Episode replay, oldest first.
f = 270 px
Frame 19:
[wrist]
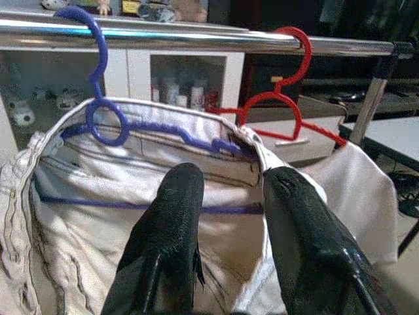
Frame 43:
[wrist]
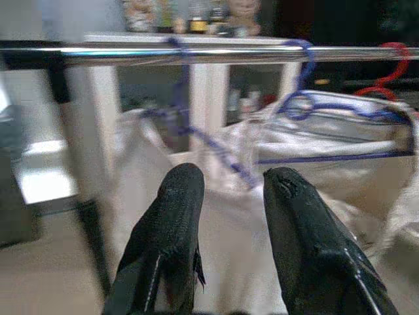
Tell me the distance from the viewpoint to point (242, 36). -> 854 millimeters
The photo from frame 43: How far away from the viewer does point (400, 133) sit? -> 339 millimeters
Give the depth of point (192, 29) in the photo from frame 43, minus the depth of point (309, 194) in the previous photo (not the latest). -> 893 millimeters
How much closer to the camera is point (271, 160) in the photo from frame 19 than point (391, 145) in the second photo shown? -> 167 millimeters
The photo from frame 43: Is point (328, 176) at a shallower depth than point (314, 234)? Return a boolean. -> False
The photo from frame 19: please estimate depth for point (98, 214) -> 275 millimeters
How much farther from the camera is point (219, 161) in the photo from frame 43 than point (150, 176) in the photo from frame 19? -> 140 millimeters
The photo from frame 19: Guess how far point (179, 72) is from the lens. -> 875 millimeters
